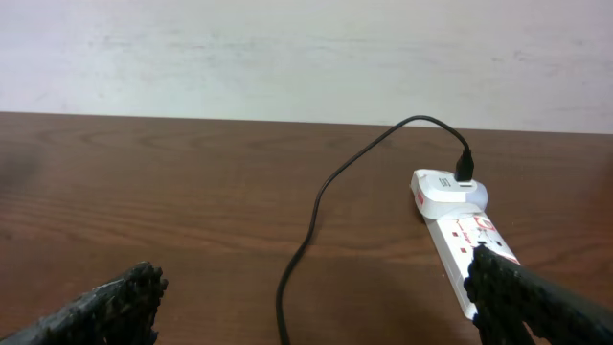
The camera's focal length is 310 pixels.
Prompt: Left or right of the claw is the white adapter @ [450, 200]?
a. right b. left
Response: a.

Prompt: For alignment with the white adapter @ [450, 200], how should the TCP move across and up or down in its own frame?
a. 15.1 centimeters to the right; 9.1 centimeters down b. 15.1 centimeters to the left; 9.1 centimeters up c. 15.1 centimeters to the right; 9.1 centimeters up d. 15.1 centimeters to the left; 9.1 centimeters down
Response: a.

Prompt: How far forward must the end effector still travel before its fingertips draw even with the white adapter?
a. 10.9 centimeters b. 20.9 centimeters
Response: b.

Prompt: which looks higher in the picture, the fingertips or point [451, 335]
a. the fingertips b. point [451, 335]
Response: a.

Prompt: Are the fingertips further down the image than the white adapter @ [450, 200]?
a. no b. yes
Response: b.

